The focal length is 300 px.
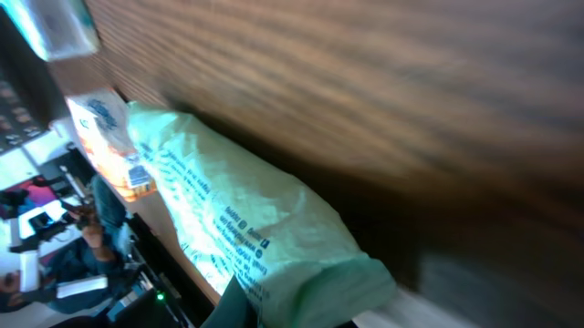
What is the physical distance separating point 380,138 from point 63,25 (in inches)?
6.77

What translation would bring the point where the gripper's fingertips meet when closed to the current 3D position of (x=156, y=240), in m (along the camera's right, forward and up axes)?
(-0.172, 0.288, -0.066)

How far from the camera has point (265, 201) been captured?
77 mm

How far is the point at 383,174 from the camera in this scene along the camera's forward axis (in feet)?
0.22

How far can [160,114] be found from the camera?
11.6 centimetres

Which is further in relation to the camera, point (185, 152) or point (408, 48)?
point (185, 152)

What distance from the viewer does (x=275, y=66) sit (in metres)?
0.08

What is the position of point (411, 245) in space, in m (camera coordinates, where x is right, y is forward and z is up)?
(0.030, 0.071, -0.020)

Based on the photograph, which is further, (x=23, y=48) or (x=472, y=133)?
(x=23, y=48)

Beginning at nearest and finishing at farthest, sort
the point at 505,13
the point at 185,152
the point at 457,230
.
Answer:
the point at 505,13 → the point at 457,230 → the point at 185,152

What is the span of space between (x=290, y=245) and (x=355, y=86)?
3.9 centimetres

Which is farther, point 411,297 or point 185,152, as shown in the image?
point 185,152

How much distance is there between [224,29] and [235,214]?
0.171ft

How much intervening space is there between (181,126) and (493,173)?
95 mm

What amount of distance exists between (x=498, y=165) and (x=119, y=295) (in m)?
0.41

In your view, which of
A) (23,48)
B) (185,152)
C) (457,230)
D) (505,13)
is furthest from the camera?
(23,48)

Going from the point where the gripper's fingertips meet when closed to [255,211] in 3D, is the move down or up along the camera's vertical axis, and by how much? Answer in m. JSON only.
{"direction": "up", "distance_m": 0.022}

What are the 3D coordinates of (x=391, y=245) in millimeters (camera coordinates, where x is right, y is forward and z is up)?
(26, 76, -21)

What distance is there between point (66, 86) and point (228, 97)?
348 millimetres

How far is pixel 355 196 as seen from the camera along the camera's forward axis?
77 millimetres

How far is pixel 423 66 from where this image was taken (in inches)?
1.98

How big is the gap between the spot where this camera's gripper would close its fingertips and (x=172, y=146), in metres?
0.06

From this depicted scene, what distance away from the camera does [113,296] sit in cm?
34.8

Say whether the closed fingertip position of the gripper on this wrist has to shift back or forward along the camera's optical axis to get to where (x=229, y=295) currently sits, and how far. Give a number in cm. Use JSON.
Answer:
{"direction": "back", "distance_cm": 2.2}

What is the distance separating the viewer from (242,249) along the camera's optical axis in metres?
0.07

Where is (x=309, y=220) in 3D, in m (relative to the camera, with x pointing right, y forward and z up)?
(0.005, 0.072, -0.014)

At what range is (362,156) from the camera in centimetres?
6.9
